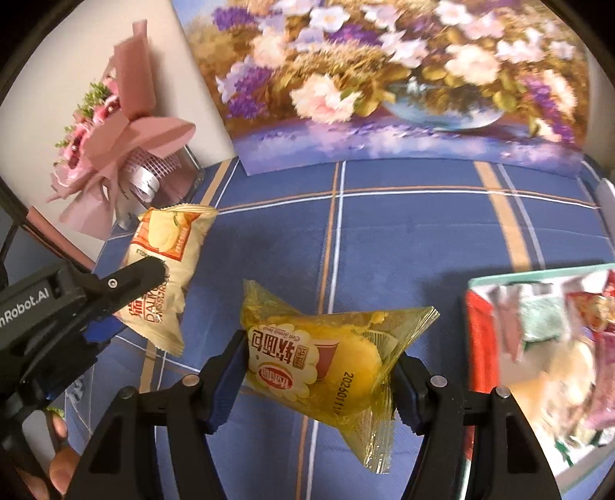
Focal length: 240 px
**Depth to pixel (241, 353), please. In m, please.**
0.095 m.

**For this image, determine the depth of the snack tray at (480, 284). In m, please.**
0.155 m.

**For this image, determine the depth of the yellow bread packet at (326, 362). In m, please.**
0.085 m.

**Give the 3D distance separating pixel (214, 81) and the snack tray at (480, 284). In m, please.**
0.387 m.

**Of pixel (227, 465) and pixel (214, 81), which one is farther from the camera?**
Pixel (214, 81).

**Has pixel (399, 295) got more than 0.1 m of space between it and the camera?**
Yes.

